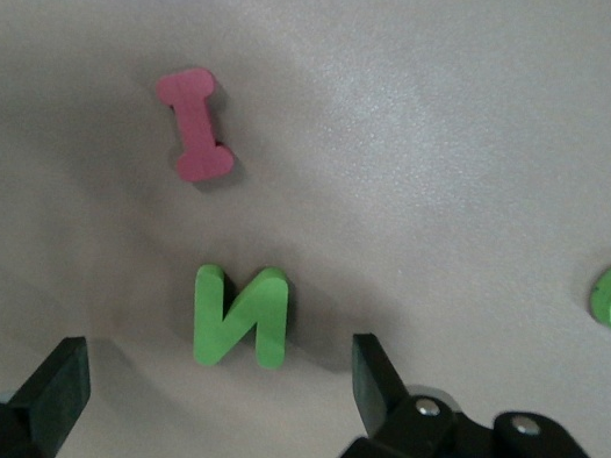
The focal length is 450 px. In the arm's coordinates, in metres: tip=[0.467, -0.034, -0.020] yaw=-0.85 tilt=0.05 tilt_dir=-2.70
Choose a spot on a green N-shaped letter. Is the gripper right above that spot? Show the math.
Green N-shaped letter: at (260, 306)
Where the gripper would land: (221, 344)
Error right in the picture ≈ 0.014 m
Error up in the picture ≈ 0.024 m
Picture right, in the arm's axes = (cos(yaw), sin(yaw)) = (cos(-0.85), sin(-0.85)) = (0.660, -0.751)
Picture up, in the arm's axes = (-sin(yaw), cos(yaw)) = (0.751, 0.660)
Move = error right × picture right + error up × picture up = 0.014 × (0.660, -0.751) + 0.024 × (0.751, 0.660) = (0.027, 0.005) m
Target = tip + move = (0.467, -0.034) + (0.027, 0.005) = (0.494, -0.029) m
Distance to move = √(0.027² + 0.005²) = 0.027 m
Lined up (within 0.02 m)? 0.027 ≥ 0.02, so no
